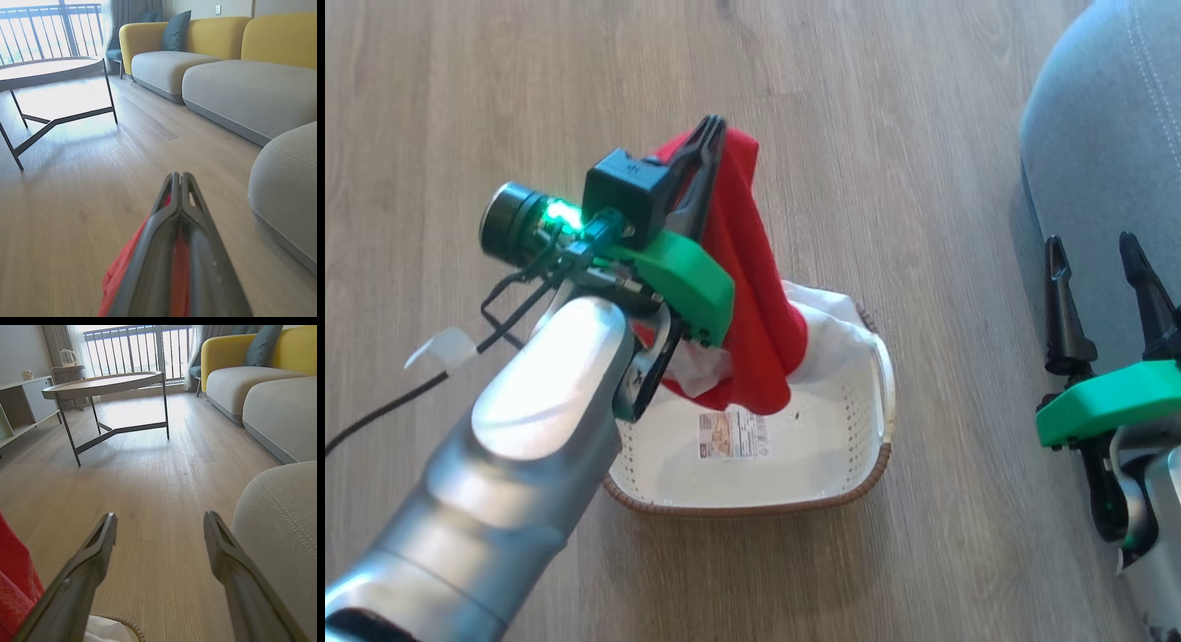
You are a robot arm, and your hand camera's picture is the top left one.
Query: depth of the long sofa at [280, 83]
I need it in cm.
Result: Roughly 95.0 cm.
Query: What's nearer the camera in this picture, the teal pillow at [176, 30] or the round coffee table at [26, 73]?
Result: The round coffee table.
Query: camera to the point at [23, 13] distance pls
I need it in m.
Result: Roughly 2.784 m.
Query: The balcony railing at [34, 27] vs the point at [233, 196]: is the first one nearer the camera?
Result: No.
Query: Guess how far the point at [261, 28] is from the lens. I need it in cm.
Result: Roughly 144.6 cm.
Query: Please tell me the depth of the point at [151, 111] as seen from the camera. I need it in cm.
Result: Roughly 181.7 cm.
